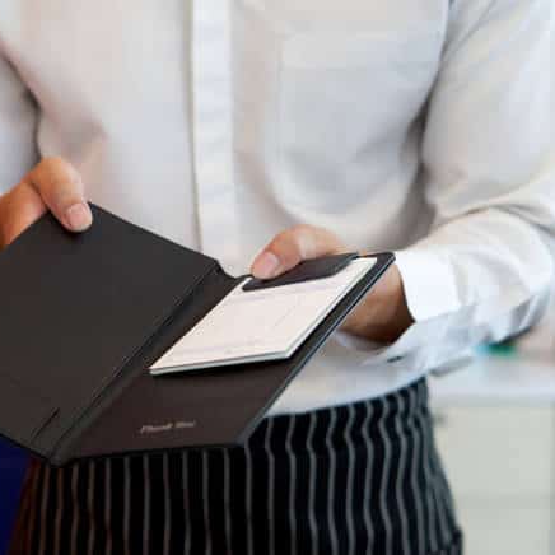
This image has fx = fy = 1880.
<question>I need the actual distance from the shirt cuff at <419, 303> to the shirt chest pocket at <348, 108>, not the on-screen one. (Unit: m) Roughly is fine. Format: JSON</question>
<answer>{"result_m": 0.2}</answer>
<question>Exceeds 0.3 metres in width: the shirt chest pocket? Format: JSON</question>
<answer>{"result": false}</answer>
<question>Depth reading at the shirt cuff at <419, 303>? (Unit: m) Roughly is fine. Format: JSON</question>
<answer>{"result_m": 1.5}</answer>
